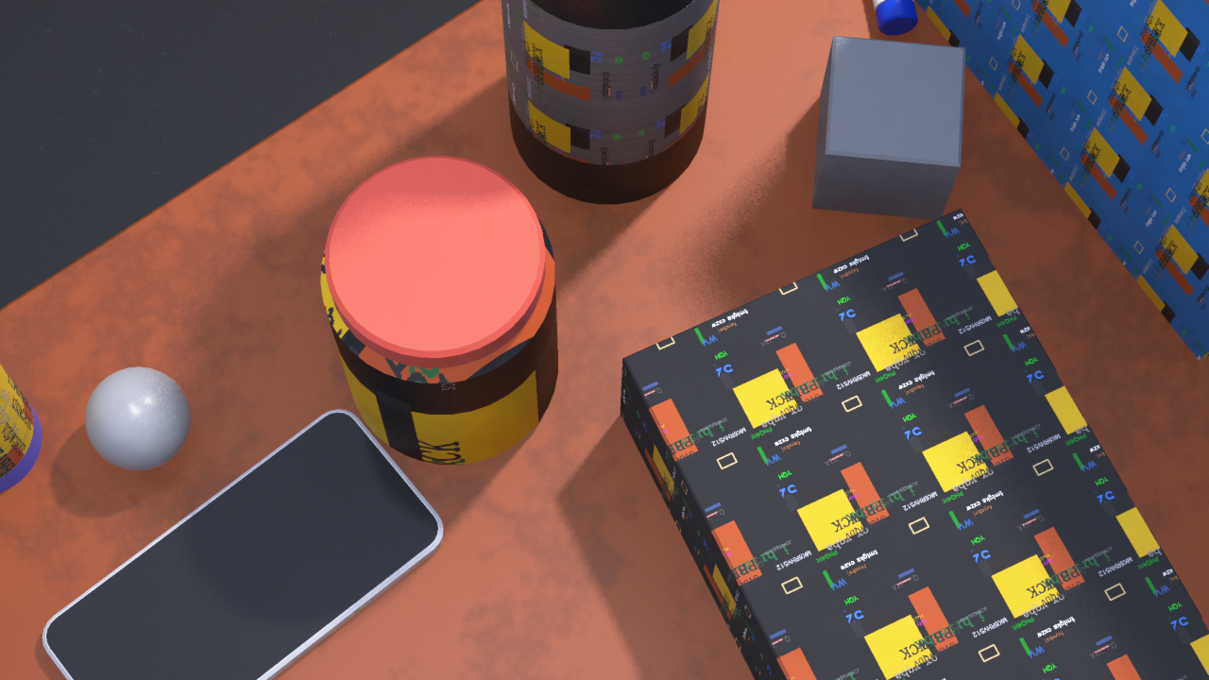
The phone @ column 255, row 567 is at a depth of eighty-six centimetres.
Measured from the camera, the ball @ column 138, row 418 is eighty-four centimetres away.
Depth-wise, of point column 531, row 172 and point column 615, row 68, the nearer is point column 615, row 68.
In camera coordinates, the cube @ column 889, row 127 has a depth of eighty-eight centimetres.
Between the jar @ column 443, row 309 and point column 1034, row 120, the one lying at greater depth is point column 1034, row 120.
The distance from the camera to point column 1117, row 244 comes out to ninety-one centimetres.
The distance between the lens and point column 433, row 159 is seventy-nine centimetres.
